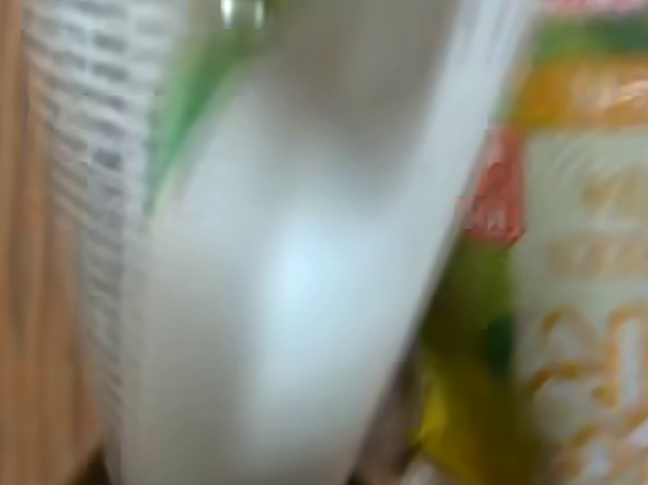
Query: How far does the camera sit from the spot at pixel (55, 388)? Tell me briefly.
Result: In this image, the depth of the spot at pixel (55, 388) is roughly 175 mm.
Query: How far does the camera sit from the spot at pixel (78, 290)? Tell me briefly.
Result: In this image, the depth of the spot at pixel (78, 290) is roughly 165 mm.
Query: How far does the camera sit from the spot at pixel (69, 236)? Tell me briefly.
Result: In this image, the depth of the spot at pixel (69, 236) is roughly 160 mm.
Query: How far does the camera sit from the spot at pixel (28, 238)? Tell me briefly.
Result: In this image, the depth of the spot at pixel (28, 238) is roughly 163 mm.
